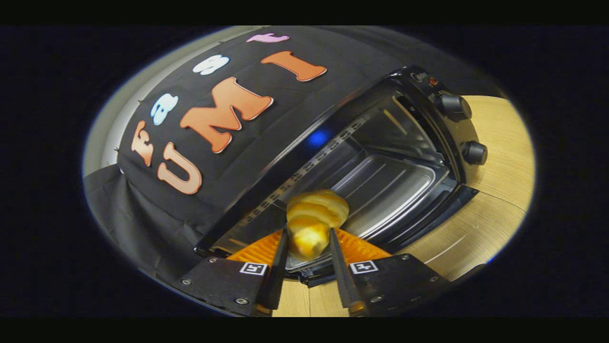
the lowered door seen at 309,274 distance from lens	18.0 cm.
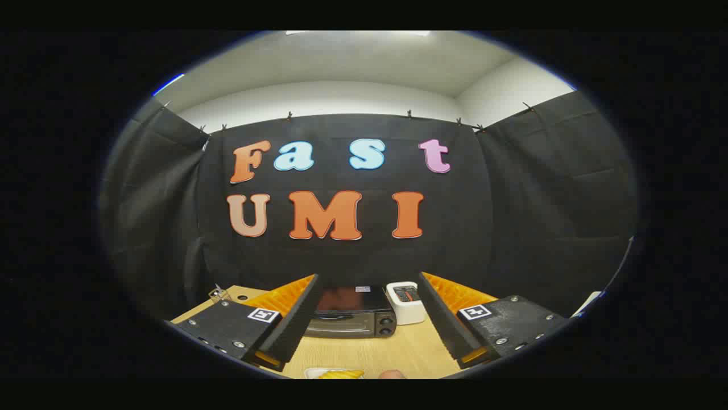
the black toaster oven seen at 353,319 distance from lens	44.3 cm.
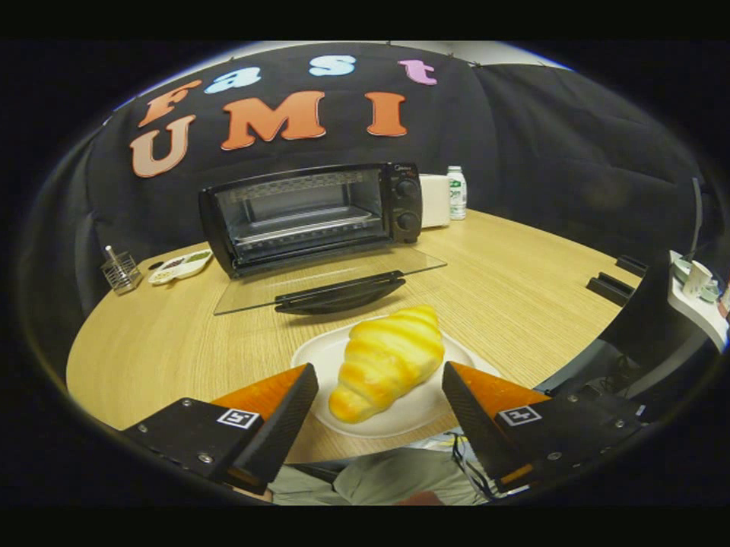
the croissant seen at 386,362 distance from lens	15.0 cm.
